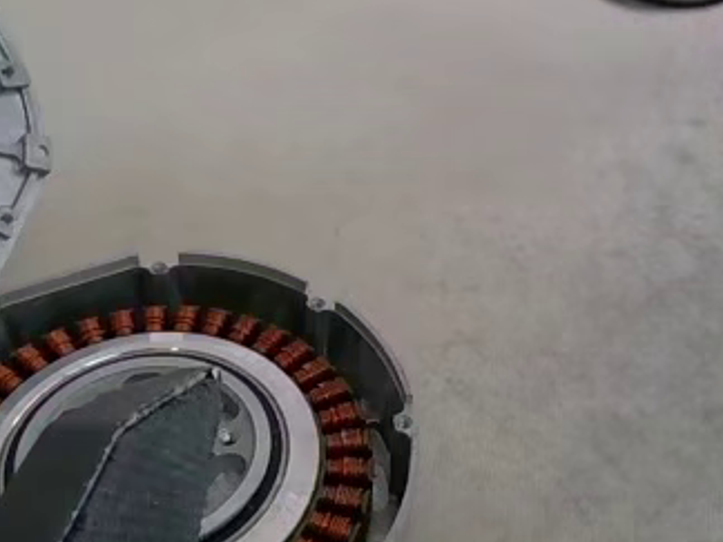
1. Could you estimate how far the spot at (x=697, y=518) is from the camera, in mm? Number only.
166
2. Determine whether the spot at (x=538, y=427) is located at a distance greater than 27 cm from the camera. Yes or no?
no
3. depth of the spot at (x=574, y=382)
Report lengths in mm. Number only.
192
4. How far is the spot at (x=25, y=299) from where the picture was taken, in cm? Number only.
16.6
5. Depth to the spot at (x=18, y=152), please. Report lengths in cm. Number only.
17.4
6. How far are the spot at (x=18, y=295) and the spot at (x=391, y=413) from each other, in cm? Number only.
7.2
